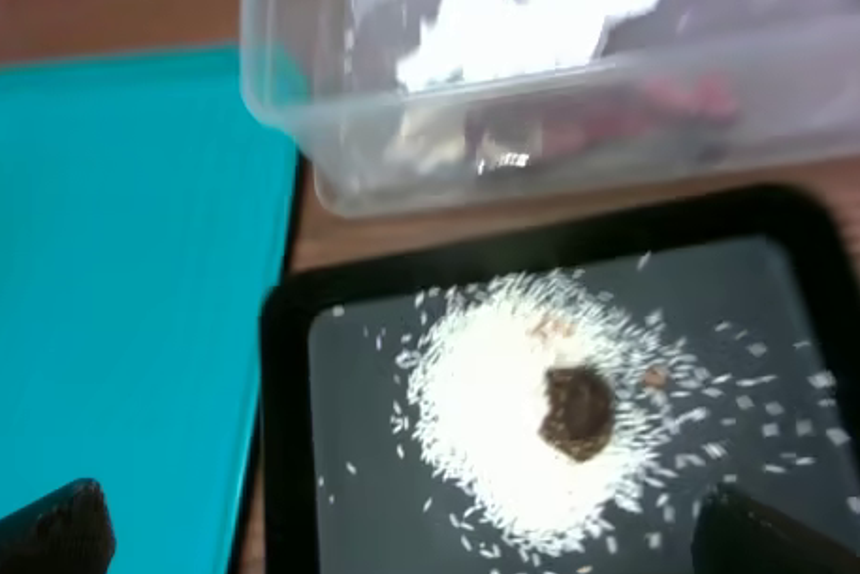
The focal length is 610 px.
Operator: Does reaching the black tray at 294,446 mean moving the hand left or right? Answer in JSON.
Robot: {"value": "left"}
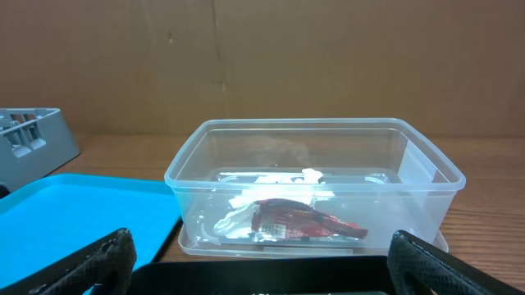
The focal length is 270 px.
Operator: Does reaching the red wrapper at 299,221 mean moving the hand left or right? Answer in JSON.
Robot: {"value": "right"}
